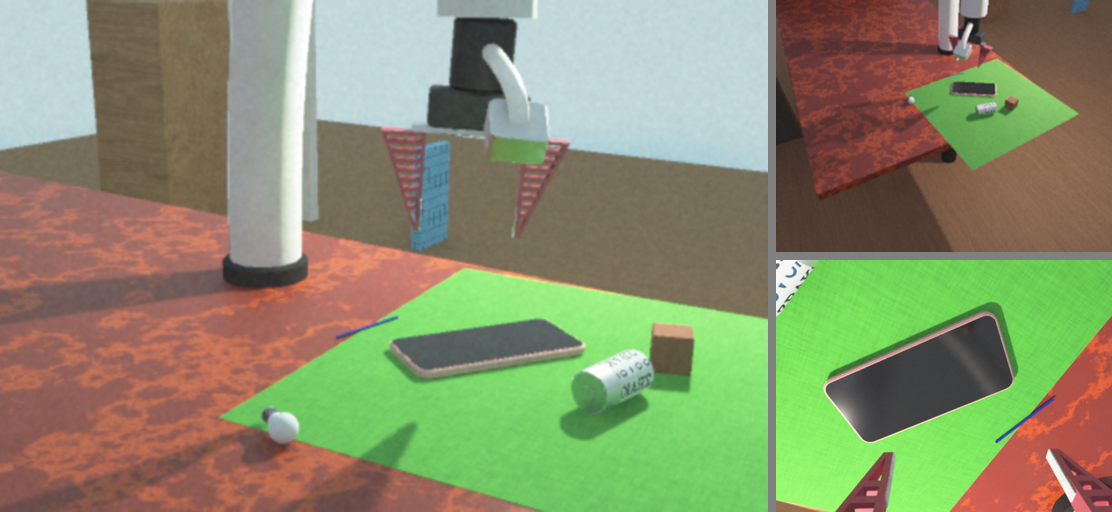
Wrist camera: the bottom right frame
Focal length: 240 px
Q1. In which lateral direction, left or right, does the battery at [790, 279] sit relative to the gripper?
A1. left

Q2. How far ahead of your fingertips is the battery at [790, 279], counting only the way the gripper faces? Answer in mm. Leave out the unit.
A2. 76

